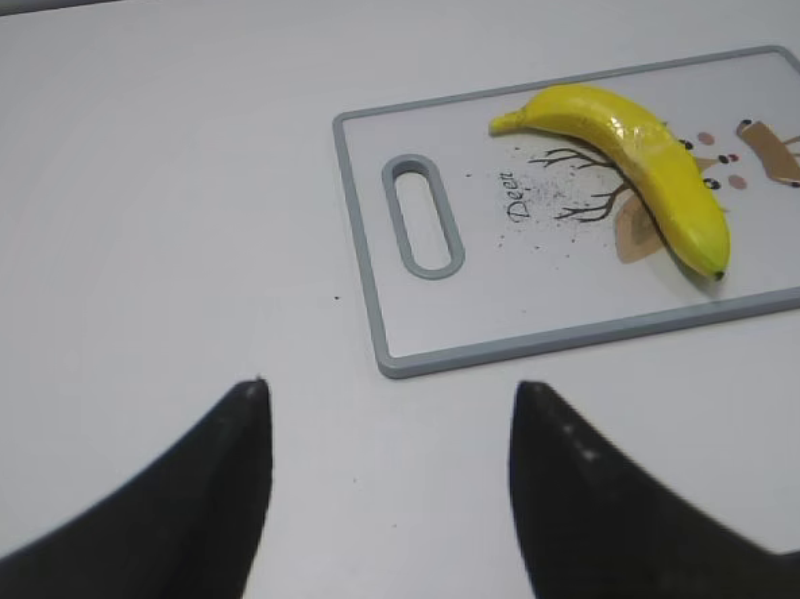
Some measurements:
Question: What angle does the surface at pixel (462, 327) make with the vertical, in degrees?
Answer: 89°

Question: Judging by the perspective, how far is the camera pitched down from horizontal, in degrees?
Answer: 56°

